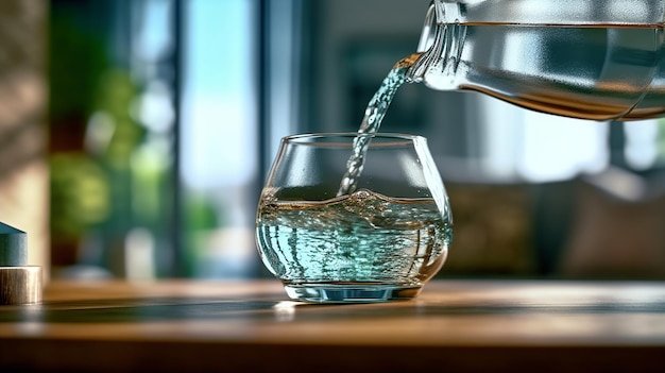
Distance, the glass rim at 350,135 to the drinking glass at 354,218? A rough figure will do. Spell it out. forty-four millimetres
Tell me how far into the scene the glass rim sits, measured from the camera. A rough figure will do. Spell it out. seven hundred thirty-seven millimetres
Give me the depth of the glass base. A rough figure will do. Spell it out. seven hundred twenty-six millimetres
How far does point 565,79 lie from the point of view of this shot? A rough figure will do. Spell it out. seven hundred seventy-four millimetres
What's the distance from my viewpoint to the drinking glass? A rough figure will do. Spell it out. seven hundred eighteen millimetres
